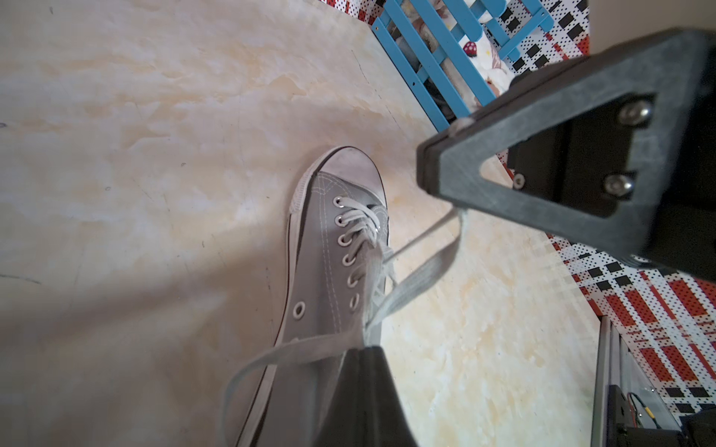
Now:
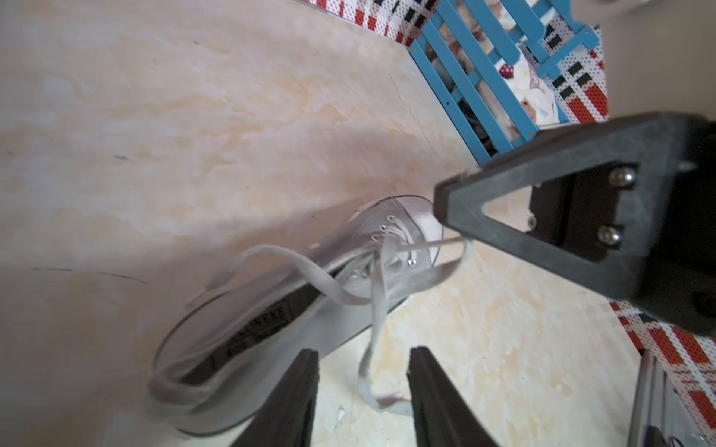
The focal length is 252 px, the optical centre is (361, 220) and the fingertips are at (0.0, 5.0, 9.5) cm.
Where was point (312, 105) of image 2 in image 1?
[264, 76]
